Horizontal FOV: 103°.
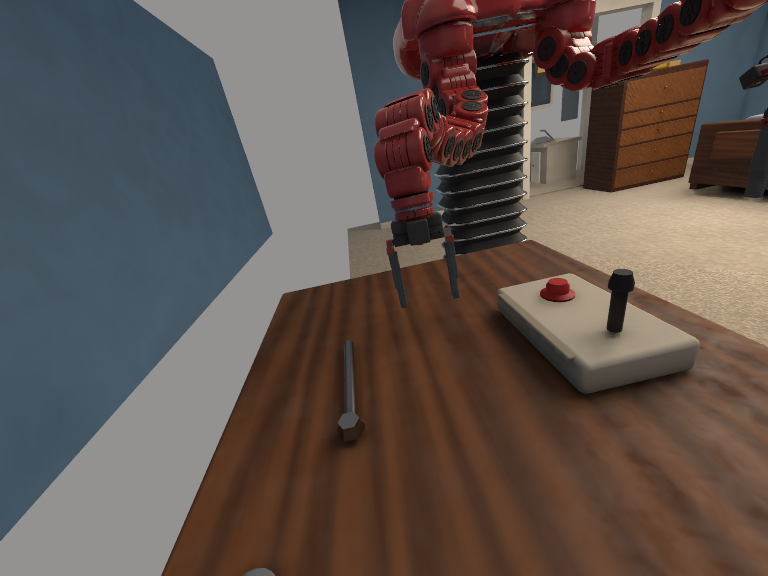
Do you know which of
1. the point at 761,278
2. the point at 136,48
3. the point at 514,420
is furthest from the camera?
the point at 136,48

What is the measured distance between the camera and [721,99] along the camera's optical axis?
14.218ft

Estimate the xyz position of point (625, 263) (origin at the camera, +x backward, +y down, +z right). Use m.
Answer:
(-2.229, -0.178, 1.759)

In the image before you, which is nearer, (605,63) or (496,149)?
(605,63)

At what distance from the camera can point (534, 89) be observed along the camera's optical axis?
5112 mm

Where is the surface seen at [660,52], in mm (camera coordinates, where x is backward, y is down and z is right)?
(-614, -473, 555)

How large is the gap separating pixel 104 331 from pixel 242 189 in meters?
3.331

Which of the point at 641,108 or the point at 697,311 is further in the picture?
the point at 641,108

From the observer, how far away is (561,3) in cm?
79.0

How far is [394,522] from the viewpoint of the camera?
10.74 inches

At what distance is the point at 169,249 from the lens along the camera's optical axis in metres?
2.562

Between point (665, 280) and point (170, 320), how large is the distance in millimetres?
3487

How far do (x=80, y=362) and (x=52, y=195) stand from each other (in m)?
0.919

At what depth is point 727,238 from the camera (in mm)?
2289

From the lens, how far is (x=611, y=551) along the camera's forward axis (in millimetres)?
229

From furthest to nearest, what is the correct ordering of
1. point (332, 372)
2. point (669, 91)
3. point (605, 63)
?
1. point (669, 91)
2. point (605, 63)
3. point (332, 372)

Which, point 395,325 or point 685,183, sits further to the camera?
point 685,183

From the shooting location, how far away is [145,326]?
6.946ft

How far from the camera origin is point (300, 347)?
559 millimetres

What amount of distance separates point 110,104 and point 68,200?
1004mm

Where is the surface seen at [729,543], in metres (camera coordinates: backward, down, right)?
(-0.221, 0.185, 0.250)

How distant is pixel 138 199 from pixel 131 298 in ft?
2.657

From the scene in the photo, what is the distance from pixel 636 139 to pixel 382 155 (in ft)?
15.736
